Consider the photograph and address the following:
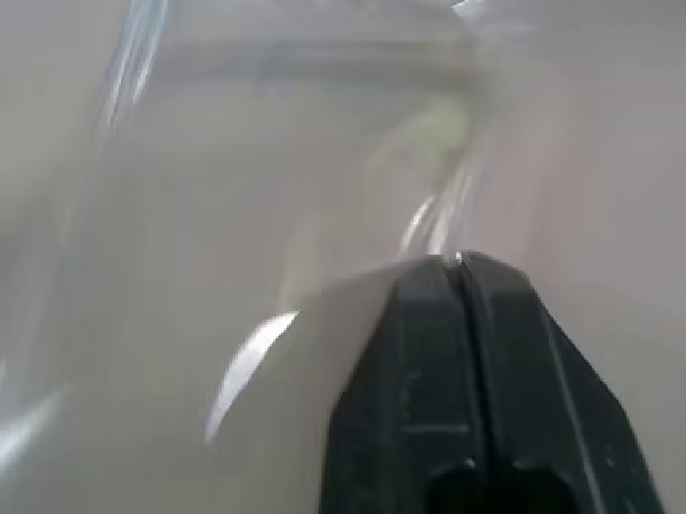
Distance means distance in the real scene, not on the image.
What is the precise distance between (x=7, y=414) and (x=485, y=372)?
78 millimetres

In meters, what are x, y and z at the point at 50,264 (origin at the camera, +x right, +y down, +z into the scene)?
(-0.047, 0.001, 0.105)

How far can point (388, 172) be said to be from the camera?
0.106 meters

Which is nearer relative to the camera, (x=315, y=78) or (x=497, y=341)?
(x=497, y=341)

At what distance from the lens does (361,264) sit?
0.339 feet

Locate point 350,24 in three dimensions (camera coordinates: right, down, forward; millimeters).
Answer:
(1, -41, 111)

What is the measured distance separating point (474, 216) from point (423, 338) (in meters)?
0.038

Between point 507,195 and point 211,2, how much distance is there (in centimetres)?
6.3

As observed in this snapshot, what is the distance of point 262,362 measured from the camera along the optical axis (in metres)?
0.099

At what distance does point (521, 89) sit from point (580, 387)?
62 millimetres

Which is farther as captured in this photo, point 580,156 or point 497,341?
point 580,156

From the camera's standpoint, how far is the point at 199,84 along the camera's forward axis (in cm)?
11.1

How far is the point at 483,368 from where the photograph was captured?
0.215 feet

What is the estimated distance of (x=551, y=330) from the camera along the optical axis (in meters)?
0.070

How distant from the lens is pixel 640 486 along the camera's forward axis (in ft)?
0.183

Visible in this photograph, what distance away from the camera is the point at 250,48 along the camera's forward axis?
0.366ft

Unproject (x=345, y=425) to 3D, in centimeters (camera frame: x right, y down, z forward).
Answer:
(0.0, 1.7, 6.3)

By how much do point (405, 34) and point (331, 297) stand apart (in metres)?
0.048

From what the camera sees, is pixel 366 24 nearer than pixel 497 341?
No

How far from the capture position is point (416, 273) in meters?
0.093
